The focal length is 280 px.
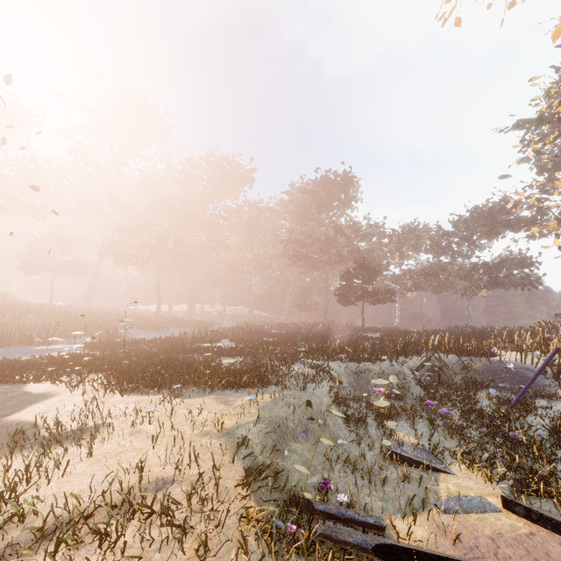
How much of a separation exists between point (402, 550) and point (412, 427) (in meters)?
5.13

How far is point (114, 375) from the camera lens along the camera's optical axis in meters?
10.1

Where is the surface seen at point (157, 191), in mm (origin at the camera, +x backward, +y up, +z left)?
(-45875, 14551, 20142)

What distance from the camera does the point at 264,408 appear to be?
707 centimetres

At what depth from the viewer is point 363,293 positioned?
31266mm

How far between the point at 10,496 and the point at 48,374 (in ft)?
25.1

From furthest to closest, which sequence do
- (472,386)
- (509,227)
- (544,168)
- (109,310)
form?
(109,310) → (509,227) → (544,168) → (472,386)

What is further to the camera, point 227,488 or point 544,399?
point 544,399

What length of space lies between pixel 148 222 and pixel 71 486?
44056 millimetres

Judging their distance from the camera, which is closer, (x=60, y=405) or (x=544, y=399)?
(x=60, y=405)

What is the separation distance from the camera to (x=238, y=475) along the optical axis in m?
4.54

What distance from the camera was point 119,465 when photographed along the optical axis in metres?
4.36

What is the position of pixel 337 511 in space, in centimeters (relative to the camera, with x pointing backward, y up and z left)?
(-405, -333, -82)

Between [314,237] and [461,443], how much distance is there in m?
37.8

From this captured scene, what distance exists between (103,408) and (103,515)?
4422 millimetres

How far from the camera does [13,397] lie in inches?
328

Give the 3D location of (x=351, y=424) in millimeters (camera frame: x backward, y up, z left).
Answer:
(-8727, -4486, -2223)

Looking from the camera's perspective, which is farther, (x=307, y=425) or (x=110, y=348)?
(x=110, y=348)

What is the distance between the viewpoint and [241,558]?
10.8ft

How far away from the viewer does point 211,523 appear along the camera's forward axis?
3.70 meters

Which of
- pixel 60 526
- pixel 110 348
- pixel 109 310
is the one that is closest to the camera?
pixel 60 526

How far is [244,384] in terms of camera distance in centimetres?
890

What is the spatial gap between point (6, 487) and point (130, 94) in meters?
61.1
